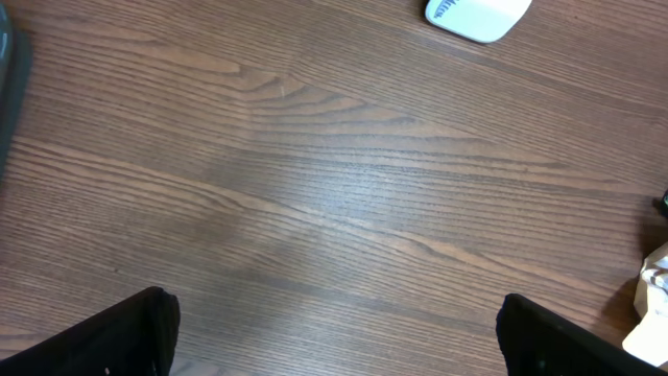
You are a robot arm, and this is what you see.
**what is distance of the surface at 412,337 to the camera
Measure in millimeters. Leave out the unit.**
340

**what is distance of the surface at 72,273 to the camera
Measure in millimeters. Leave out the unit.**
300

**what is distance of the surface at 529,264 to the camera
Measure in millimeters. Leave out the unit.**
365

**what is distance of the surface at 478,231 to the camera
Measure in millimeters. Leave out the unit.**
359

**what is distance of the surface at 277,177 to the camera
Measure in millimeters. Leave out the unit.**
332

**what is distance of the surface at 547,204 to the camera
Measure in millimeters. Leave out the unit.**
374

